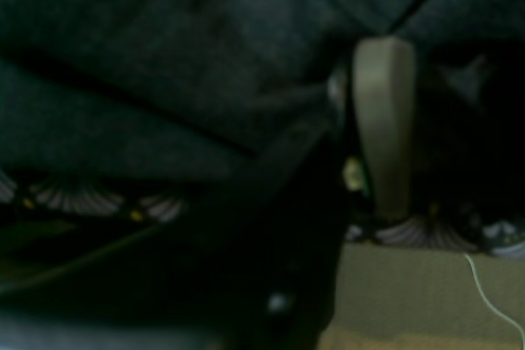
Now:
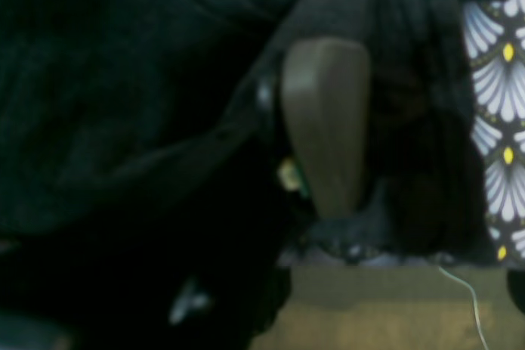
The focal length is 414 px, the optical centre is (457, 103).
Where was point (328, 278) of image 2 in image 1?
[372, 303]
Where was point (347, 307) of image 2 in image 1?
[389, 337]
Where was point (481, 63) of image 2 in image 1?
out of view
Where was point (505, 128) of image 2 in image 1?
out of view
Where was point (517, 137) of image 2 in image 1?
out of view
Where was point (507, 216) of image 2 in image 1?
out of view
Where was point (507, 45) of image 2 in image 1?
out of view
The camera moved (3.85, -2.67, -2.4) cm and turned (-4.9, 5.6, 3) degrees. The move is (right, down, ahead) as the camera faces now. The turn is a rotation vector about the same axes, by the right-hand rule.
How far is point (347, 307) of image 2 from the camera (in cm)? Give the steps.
In image 1: (389, 337)
Lens distortion: small
Corrected for the turn = (389, 337) rotated by (4.9, -5.6, -3) degrees = (362, 300)
Shift in x = 362 − 347 = 15 px
Pixels from centre = 362 − 457 = -95 px
Depth = (focal length × move right − pixels from centre × move ahead) ÷ shift = (414 × 3.85 − (-95) × (-2.4)) ÷ 15 = (1593.9 − 228) ÷ 15 = 1365.9 ÷ 15 = 91.1 cm
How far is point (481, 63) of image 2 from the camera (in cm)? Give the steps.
In image 1: out of view, so can't triangulate
Depth by eye ≈ 15.6 cm
